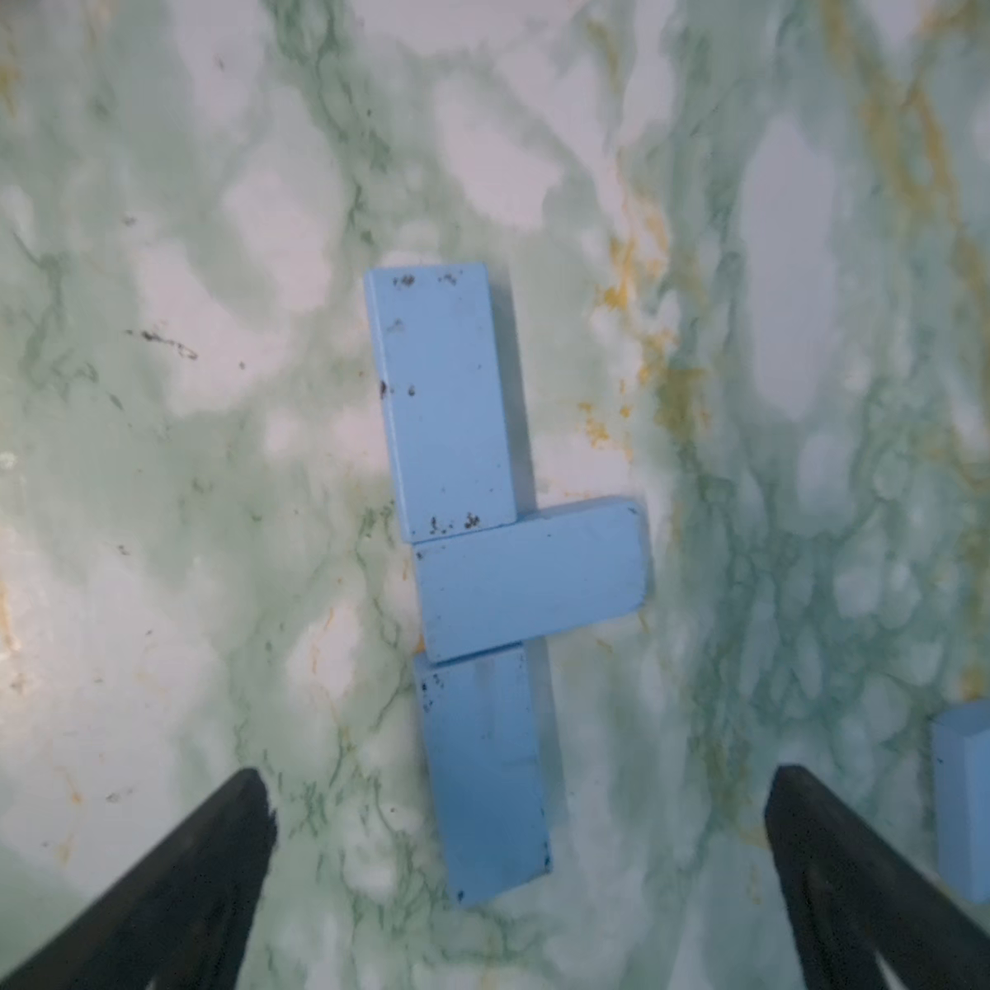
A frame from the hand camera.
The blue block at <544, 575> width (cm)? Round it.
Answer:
Around 3 cm.
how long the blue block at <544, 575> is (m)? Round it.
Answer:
Around 0.06 m.
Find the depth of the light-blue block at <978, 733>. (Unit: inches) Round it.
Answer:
Around 8 in.
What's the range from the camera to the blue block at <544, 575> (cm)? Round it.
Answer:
Around 14 cm.
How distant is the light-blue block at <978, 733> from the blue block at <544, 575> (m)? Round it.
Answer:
Around 0.18 m.
